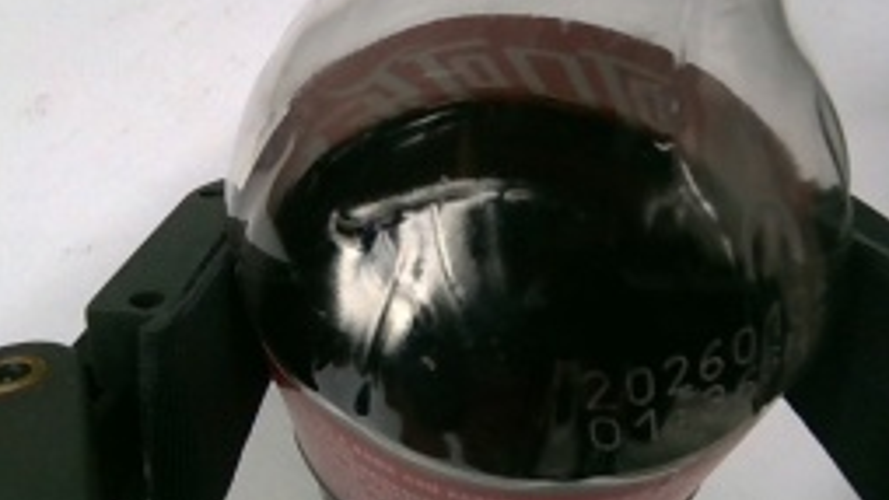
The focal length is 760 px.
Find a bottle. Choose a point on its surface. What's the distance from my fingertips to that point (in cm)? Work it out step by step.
Where the fingertips would meet: at (526, 230), depth ≈ 11.2 cm
Bottle: at (537, 183), depth ≈ 6.5 cm
Ahead = object depth - fingertip depth = 6.5 - 11.2 = -4.7 cm
Right of the fingertips ≈ -0.3 cm
Down from the fingertips ≈ -0.5 cm
Straight-line distance = √(ahead² + right² + down²) = √((-4.7)² + (-0.3)² + (-0.5)²) = 4.7 cm
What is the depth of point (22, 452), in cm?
6.2
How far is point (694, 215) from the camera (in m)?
0.066
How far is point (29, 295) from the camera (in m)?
0.218
